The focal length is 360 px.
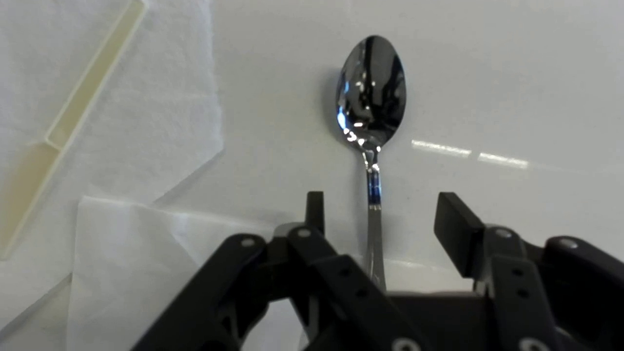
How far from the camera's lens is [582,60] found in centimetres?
18.9

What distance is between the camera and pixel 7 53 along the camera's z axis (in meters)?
0.17

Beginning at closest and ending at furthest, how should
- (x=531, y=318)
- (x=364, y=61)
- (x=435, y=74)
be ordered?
(x=531, y=318)
(x=364, y=61)
(x=435, y=74)

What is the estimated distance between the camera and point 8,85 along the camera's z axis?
17.5 cm

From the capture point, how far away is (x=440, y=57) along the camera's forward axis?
7.28 inches

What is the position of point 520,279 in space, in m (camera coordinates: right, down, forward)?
(0.053, 0.026, 0.093)

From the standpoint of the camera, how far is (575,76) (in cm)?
19.0

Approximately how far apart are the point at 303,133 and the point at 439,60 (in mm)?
80

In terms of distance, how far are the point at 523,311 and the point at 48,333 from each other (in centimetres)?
22.8

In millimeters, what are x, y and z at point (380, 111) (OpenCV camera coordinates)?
(31, -31, 172)

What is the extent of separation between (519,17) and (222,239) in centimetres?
19.3

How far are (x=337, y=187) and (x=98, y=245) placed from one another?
12.9 centimetres

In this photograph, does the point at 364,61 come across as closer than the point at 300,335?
Yes

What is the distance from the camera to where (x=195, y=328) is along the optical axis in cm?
8.2

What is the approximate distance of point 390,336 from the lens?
71mm

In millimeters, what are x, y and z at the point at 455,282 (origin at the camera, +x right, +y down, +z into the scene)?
(79, 59, 202)

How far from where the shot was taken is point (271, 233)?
193 millimetres

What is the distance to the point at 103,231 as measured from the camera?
0.609 feet

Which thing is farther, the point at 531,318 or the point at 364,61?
the point at 364,61

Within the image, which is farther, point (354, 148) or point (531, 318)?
point (354, 148)

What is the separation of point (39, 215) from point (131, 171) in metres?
0.05

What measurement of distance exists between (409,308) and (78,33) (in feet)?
0.63

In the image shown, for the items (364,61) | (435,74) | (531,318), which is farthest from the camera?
(435,74)
